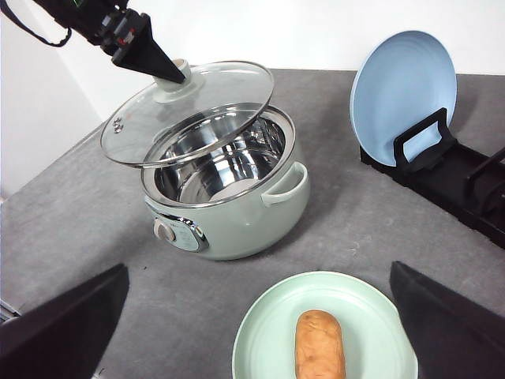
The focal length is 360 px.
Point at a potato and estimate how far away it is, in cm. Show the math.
Pixel: (319, 345)
Edges: (295, 344), (342, 344)
Span in the image = 342 - 295 = 47 px
Physical span ~ 4.9 cm
Distance = focal length * physical span / span in the image = 360 * 4.9 / 47 = 37.5 cm
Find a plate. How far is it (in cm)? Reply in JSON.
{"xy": [267, 339], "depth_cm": 43.4}
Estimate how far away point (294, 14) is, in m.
0.834
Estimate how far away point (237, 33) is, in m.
0.953
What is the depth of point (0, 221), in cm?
77.4
